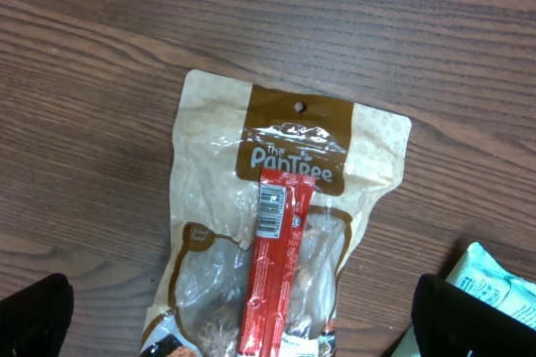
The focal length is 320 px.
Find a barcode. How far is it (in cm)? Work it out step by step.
Position in the image: (272, 192)
Edge pixels: (268, 237), (273, 185)
Size in the image = √((273 - 268)² + (237 - 185)²) = 52 px
Real size ≈ 3.3 cm
Depth = focal length · real size / size in the image = 320 · 3.3 / 52 = 20.3 cm
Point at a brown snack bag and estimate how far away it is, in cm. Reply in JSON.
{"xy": [250, 127], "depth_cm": 20.2}
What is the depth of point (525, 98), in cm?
21.5
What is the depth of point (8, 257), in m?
0.242
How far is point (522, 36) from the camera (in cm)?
20.8
